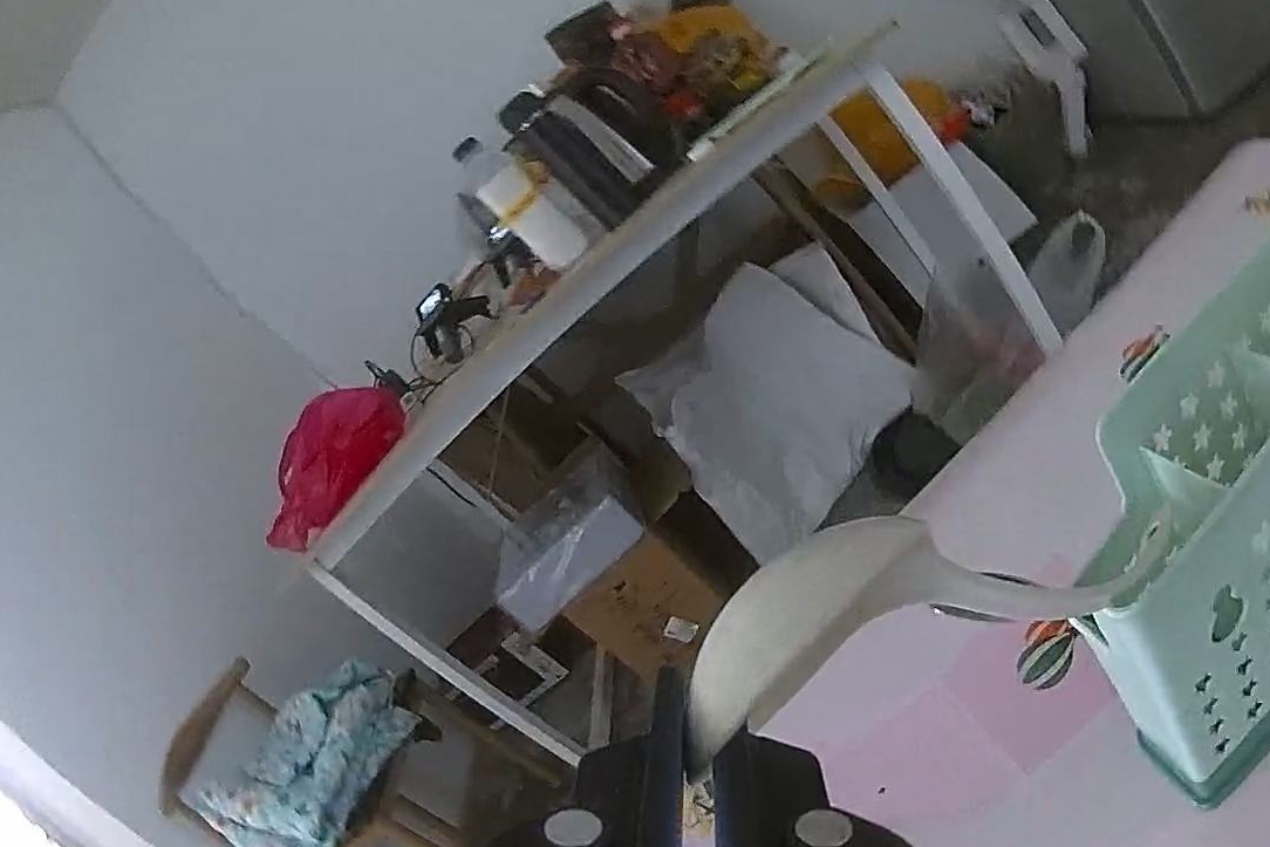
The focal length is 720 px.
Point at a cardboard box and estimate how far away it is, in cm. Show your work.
Pixel: (653, 606)
Edges: (611, 654), (692, 564)
Size in the image = √((692 - 611)² + (654 - 564)²) = 121 px
Real size ≈ 22.6 cm
Distance from the camera = focal length · real size / size in the image = 720 · 22.6 / 121 = 134.5 cm
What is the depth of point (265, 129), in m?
1.740
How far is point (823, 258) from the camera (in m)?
1.377
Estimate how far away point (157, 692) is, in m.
1.096
